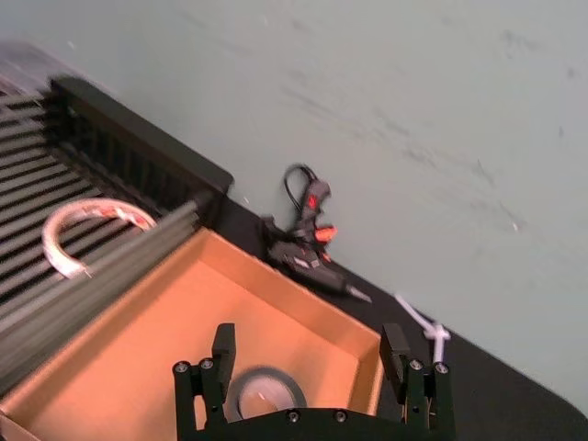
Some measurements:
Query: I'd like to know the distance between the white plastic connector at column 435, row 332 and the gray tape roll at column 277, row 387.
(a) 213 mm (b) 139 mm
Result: (a) 213 mm
